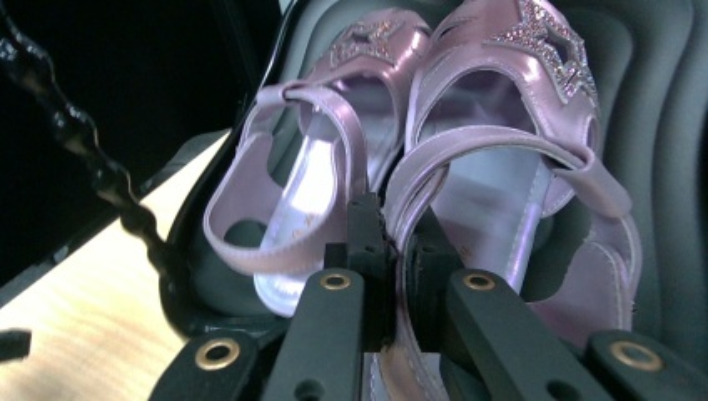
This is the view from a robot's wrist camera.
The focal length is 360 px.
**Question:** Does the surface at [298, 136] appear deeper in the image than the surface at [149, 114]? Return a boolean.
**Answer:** False

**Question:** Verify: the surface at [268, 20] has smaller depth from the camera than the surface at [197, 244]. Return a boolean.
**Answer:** False

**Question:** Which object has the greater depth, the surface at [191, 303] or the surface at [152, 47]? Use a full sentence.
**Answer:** Of the two, the surface at [191, 303] and the surface at [152, 47], the farther is the surface at [152, 47].

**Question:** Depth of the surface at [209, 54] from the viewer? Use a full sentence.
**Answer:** The surface at [209, 54] lies at roughly 124.1 centimeters from the camera.

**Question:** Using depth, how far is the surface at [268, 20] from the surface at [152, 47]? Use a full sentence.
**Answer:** The surface at [268, 20] and the surface at [152, 47] sit about 38.8 centimeters from each other.

